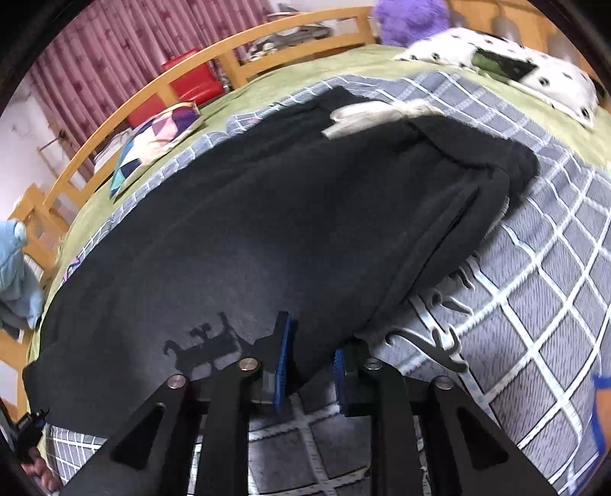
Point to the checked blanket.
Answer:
[535,305]

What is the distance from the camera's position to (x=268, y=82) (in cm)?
62.8

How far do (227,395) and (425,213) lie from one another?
123 millimetres

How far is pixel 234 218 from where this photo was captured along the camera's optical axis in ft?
0.493

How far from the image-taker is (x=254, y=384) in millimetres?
71

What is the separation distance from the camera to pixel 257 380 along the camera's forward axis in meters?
0.072

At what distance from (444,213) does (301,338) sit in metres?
0.098

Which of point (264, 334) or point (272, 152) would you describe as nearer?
point (264, 334)

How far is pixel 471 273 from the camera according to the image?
4.40 inches

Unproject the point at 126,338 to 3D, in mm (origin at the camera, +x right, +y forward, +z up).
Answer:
(-152, 143, -65)

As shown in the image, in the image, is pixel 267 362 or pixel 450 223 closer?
pixel 267 362

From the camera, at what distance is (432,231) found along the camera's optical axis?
0.108 metres

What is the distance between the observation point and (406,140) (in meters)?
0.148

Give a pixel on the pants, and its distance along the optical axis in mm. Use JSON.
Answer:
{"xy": [248, 237], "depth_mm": 144}

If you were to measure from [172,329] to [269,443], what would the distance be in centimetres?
9.8

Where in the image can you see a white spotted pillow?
(553, 76)

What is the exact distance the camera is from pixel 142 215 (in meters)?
0.275

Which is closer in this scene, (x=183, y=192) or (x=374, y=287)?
(x=374, y=287)

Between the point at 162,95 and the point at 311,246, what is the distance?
38.42 inches

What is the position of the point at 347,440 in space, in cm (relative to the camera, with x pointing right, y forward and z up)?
(1.7, 8.6, -8.5)
